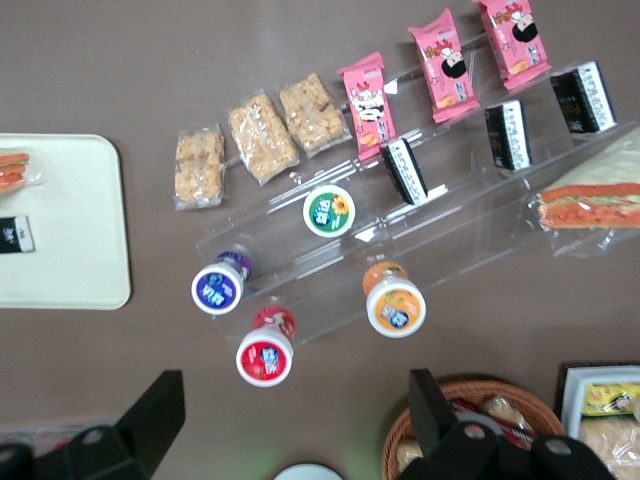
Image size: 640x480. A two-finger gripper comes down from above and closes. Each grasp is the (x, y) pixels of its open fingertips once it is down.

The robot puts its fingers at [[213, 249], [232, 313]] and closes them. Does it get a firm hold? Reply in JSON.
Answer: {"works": true}

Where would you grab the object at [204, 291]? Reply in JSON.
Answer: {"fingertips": [[198, 262], [249, 302]]}

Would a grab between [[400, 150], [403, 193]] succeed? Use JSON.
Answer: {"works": false, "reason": "too_narrow"}

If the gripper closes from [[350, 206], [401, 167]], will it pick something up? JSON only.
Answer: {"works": false, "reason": "finger_hits_object"}

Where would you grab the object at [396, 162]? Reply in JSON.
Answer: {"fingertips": [[382, 181], [422, 162]]}

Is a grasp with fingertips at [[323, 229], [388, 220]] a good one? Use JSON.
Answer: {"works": false, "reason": "finger_hits_object"}

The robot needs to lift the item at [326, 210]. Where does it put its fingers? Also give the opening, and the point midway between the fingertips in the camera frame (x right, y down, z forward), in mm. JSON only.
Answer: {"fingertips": [[296, 209], [361, 206]], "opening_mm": 74, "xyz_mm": [5, -37, 438]}

